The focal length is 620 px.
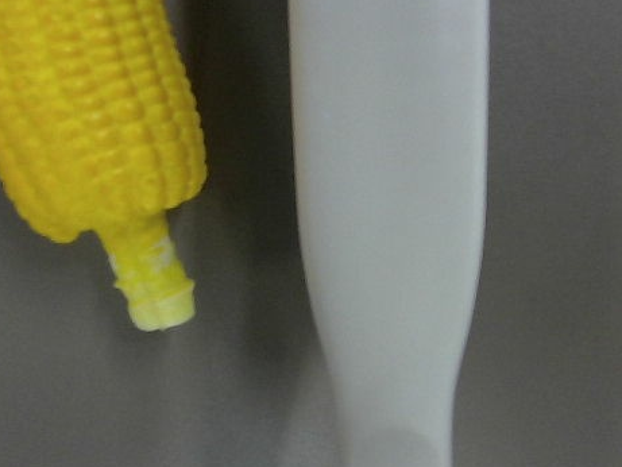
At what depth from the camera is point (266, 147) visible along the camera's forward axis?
0.191m

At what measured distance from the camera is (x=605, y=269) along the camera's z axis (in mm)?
210

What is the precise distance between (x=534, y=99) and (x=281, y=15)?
84mm

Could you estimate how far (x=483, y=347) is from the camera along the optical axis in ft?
0.695

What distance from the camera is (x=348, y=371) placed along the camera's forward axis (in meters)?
0.126

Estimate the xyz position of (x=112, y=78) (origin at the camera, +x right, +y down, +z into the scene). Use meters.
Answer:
(-0.046, -0.036, 0.146)

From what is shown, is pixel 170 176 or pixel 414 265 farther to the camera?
pixel 170 176

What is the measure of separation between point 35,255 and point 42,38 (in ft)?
0.247

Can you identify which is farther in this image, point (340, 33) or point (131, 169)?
point (131, 169)

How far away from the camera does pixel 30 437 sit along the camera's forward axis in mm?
204

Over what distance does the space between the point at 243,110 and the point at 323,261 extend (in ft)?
0.266

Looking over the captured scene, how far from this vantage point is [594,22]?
0.192 m

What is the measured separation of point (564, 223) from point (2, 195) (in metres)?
0.177

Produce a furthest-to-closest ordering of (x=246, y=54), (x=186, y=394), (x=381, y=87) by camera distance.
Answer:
(x=186, y=394), (x=246, y=54), (x=381, y=87)

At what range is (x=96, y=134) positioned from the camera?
0.146 meters

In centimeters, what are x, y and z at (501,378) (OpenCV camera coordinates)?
(6.5, 5.0, 21.5)

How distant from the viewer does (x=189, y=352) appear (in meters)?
0.203

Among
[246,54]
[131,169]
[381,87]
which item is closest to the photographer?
[381,87]

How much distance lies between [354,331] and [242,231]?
8.1 cm

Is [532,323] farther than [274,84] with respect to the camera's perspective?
Yes

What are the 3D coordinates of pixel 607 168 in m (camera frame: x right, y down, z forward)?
(0.098, -0.022, 0.203)

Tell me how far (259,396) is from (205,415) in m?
0.018

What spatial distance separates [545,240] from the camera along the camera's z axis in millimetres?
206
